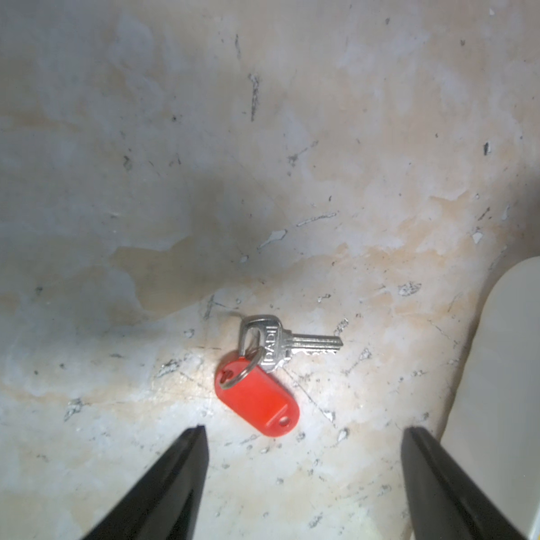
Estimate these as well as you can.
To move the box near (524,374) off the picture by the shortest route, should it be slid right or left?
Answer: right
Which direction, right or left, would a camera pan that heads toward the box near (524,374)?
Answer: right
